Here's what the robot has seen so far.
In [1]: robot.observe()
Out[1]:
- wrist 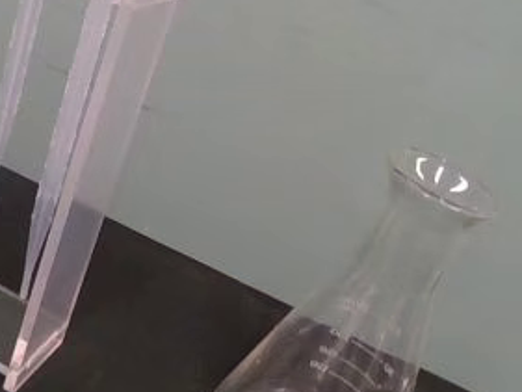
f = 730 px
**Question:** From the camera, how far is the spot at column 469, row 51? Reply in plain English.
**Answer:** It's about 616 millimeters away.

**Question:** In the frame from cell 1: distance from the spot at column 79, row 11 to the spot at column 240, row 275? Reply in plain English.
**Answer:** It's about 304 millimeters.

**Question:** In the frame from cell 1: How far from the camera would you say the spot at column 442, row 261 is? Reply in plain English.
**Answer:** About 270 millimeters.

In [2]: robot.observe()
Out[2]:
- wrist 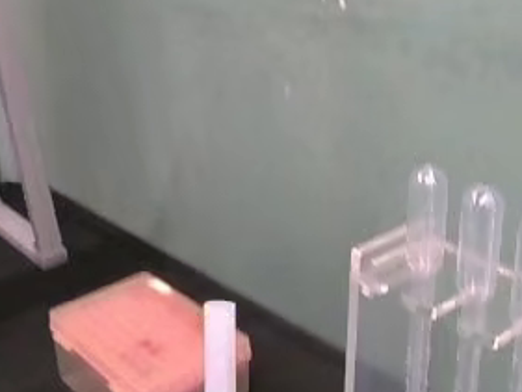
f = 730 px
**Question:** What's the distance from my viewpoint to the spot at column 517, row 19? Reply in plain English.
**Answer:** The depth is 657 millimeters.

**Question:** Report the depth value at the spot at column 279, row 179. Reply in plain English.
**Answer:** Looks like 952 millimeters.

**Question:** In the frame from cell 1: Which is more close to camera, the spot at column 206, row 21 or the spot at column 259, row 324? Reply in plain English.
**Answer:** The spot at column 259, row 324 is in front.

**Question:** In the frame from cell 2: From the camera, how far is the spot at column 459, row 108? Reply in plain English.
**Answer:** Approximately 729 millimeters.

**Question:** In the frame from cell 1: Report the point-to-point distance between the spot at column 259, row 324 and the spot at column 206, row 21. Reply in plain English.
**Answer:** My estimate is 341 millimeters.

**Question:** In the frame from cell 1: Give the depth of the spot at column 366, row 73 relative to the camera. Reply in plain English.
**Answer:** It's 642 millimeters away.

